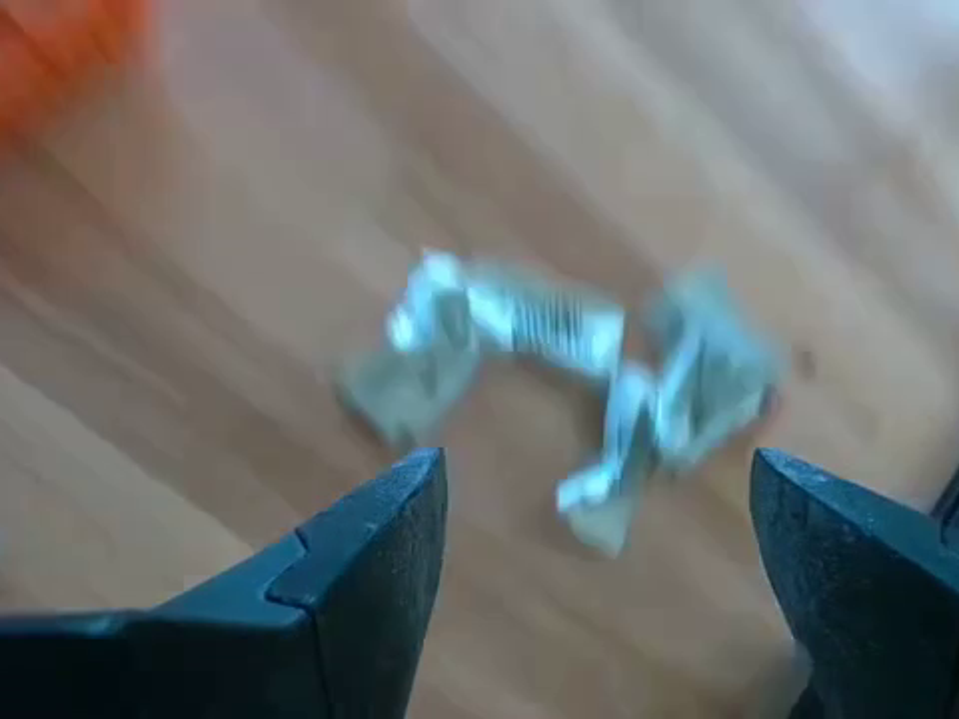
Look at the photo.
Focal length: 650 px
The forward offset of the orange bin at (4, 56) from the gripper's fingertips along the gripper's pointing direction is 4 in.
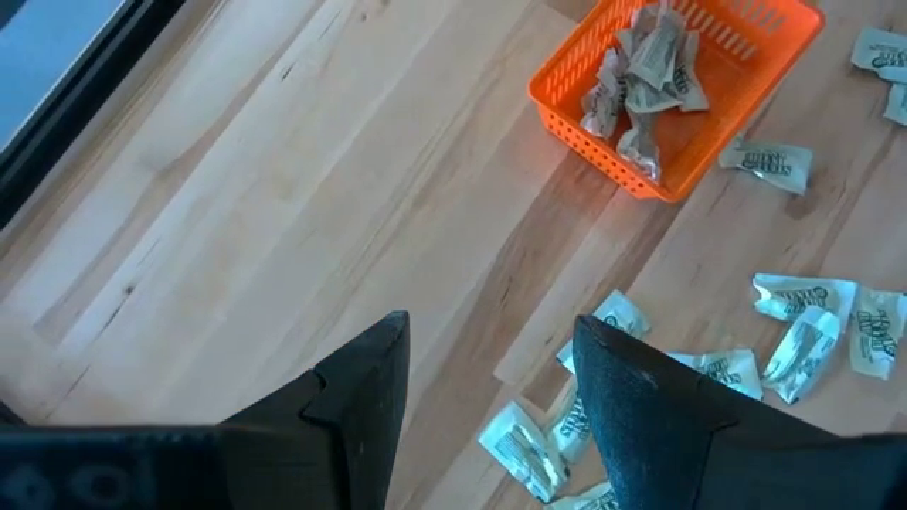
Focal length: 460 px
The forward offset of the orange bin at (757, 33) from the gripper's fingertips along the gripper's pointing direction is 10 in.
